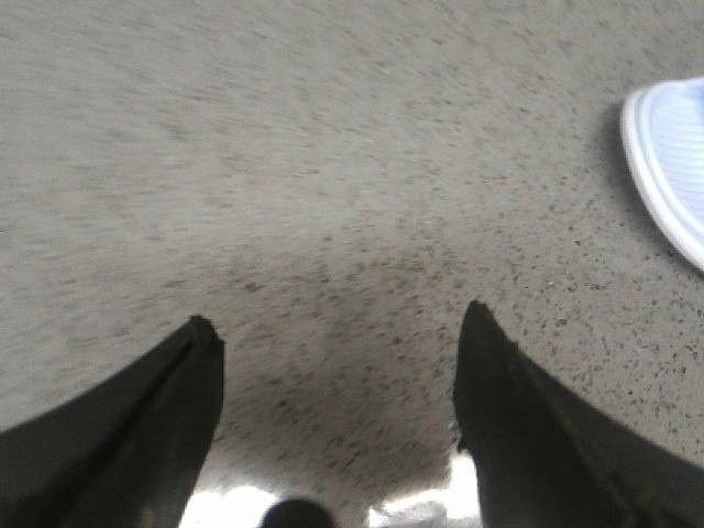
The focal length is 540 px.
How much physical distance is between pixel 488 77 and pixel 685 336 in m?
0.151

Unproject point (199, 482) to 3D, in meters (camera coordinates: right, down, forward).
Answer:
(-0.061, 0.097, 0.216)

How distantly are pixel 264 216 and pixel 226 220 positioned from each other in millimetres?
18

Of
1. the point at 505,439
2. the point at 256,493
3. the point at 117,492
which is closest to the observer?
the point at 117,492

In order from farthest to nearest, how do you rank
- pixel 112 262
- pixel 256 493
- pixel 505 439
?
pixel 112 262, pixel 256 493, pixel 505 439

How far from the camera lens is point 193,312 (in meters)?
0.236

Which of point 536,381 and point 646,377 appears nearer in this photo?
point 536,381

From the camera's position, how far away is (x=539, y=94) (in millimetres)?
272

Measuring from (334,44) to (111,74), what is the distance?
0.368 feet

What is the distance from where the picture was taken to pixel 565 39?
0.925ft

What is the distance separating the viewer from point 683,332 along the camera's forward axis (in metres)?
0.239

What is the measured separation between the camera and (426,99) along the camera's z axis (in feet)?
0.886

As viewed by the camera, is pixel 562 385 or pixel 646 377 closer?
pixel 562 385

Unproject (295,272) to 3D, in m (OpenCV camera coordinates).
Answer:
(-0.026, 0.015, 0.242)

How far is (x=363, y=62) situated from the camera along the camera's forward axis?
0.275 metres

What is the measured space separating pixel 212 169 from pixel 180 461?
181mm

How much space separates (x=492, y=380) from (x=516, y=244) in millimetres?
158

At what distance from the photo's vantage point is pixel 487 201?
0.836 feet

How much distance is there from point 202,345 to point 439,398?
14.8 centimetres

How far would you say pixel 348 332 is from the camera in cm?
23.5

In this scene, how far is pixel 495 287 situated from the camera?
243mm

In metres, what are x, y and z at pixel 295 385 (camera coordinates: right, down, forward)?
(-0.024, 0.062, 0.228)
